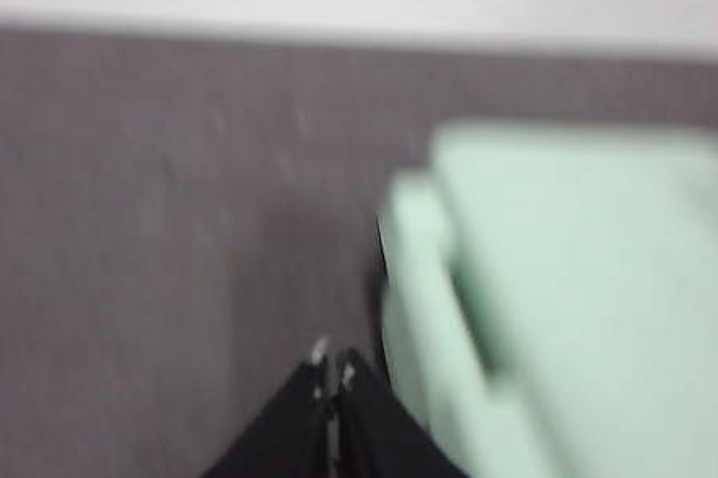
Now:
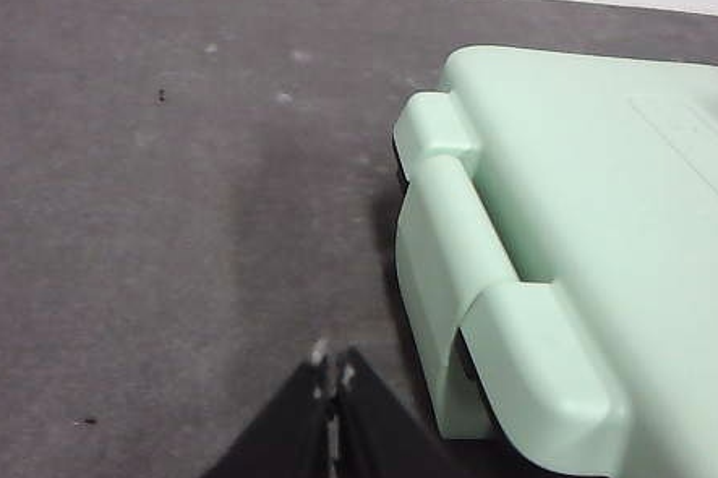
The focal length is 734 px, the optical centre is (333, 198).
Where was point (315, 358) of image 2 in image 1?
on the gripper
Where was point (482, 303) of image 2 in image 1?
[446, 397]
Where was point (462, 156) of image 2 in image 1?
[439, 245]
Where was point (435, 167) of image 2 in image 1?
[411, 258]
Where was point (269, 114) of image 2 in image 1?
[269, 184]
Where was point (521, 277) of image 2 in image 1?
[487, 370]
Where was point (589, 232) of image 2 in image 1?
[548, 329]
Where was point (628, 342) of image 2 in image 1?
[576, 445]
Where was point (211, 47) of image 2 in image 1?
[215, 116]
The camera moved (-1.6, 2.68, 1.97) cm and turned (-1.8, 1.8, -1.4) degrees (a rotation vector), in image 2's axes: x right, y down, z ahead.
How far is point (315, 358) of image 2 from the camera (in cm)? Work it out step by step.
Match in image 1: it moves with the camera, so can't triangulate
Depth by eye: about 11.8 cm
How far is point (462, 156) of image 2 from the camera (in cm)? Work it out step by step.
Match in image 1: (439, 245)
Lens distortion: small
Without the rotation = (439, 245) rotated by (1.8, -1.8, 1.4) degrees = (415, 224)
Shift in y = 224 - 156 = 68 px
Pixels from centre = 224 - 198 = 26 px
Depth = (focal length * move down - pixels from centre * move ahead) / shift = (734 * 2.68 - 26 * 1.97) / 68 = (1967.12 - 51.22) / 68 = 1915.9 / 68 = 28.2 cm
